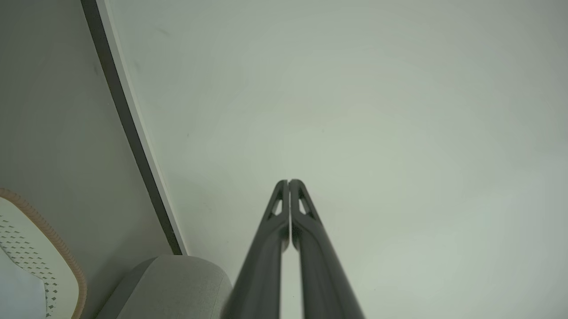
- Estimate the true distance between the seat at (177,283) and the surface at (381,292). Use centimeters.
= 96.8
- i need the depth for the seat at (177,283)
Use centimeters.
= 59.3
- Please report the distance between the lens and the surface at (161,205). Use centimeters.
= 81.5
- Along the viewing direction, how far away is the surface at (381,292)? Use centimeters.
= 106.9
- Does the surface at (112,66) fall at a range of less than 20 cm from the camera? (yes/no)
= No.
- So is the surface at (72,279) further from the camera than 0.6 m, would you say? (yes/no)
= No.
